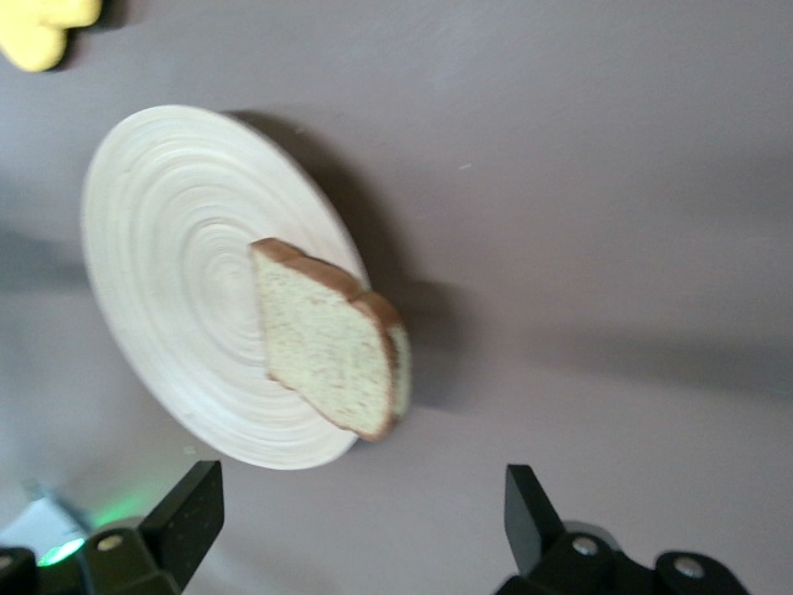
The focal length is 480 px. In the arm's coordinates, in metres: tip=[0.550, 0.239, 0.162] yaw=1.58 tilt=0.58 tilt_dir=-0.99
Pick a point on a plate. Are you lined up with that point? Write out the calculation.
Plate: pixel (186, 185)
Where the gripper would land: (506, 301)
Gap right in the image ≈ -0.243 m
Gap up in the image ≈ 0.055 m
Image right, in the arm's axes = (cos(yaw), sin(yaw)) = (cos(1.58), sin(1.58)) = (-0.009, 1.000)
Image up, in the arm's axes = (-sin(yaw), cos(yaw)) = (-1.000, -0.009)
Move = gap right × image right + gap up × image up = -0.243 × (-0.009, 1.000) + 0.055 × (-1.000, -0.009) = (-0.053, -0.243) m
Goal = tip + move = (0.550, 0.239) + (-0.053, -0.243) = (0.497, -0.004) m
Length of the move = √((-0.053)² + (-0.243)²) = 0.249 m
Lined up (within 0.02 m)? 0.249 ≥ 0.02, so no
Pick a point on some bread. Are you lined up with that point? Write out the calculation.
Bread: pixel (337, 347)
Where the gripper would land: (506, 301)
Gap right in the image ≈ -0.087 m
Gap up in the image ≈ -0.026 m
Image right, in the arm's axes = (cos(yaw), sin(yaw)) = (cos(1.58), sin(1.58)) = (-0.009, 1.000)
Image up, in the arm's axes = (-sin(yaw), cos(yaw)) = (-1.000, -0.009)
Move = gap right × image right + gap up × image up = -0.087 × (-0.009, 1.000) + (-0.026) × (-1.000, -0.009) = (0.027, -0.087) m
Goal = tip + move = (0.550, 0.239) + (0.027, -0.087) = (0.577, 0.152) m
Length of the move = √(0.027² + (-0.087)²) = 0.091 m
Lined up (within 0.02 m)? 0.091 ≥ 0.02, so no
